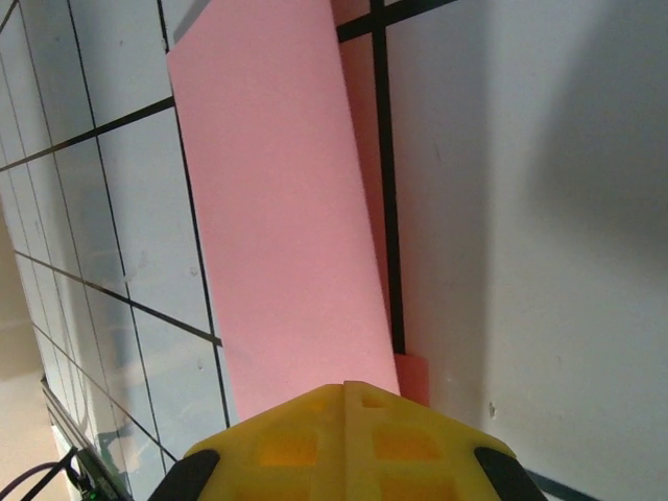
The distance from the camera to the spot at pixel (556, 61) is 6.8 cm.
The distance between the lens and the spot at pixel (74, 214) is 29.4 cm.
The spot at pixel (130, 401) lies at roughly 29.8 cm from the camera.
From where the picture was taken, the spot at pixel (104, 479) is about 43.3 cm away.
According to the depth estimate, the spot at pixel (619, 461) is 7.5 cm from the camera.
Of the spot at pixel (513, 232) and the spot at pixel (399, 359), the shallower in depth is the spot at pixel (513, 232).
